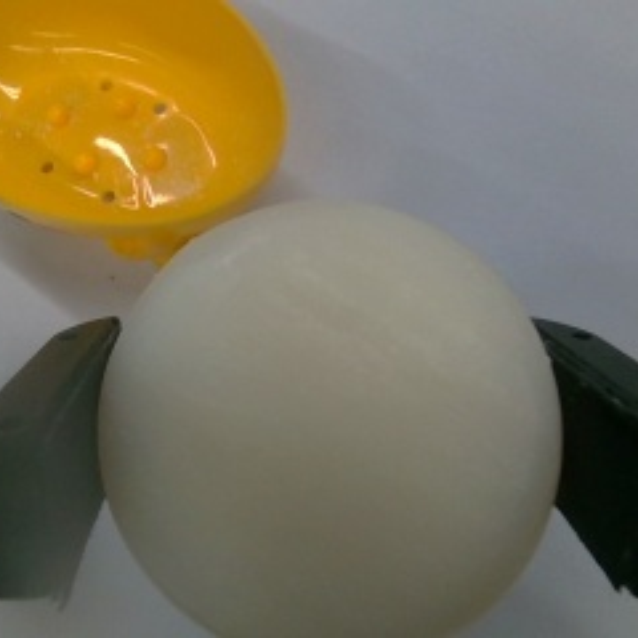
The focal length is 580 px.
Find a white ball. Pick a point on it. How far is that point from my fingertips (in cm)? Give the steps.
Where the fingertips would meet: pixel (313, 352), depth ≈ 11.2 cm
White ball: pixel (333, 429), depth ≈ 7.2 cm
Forward = object depth − fingertip depth = 7.2 − 11.2 = -4.0 cm
Right of the fingertips ≈ -0.1 cm
Down from the fingertips ≈ 0.7 cm
Distance = √(forward² + right² + down²) = √((-4.0)² + (-0.1)² + 0.7²) = 4.1 cm
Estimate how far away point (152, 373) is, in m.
0.078
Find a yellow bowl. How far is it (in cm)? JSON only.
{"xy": [94, 107], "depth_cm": 17.7}
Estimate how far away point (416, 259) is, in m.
0.077
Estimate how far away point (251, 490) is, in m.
0.074
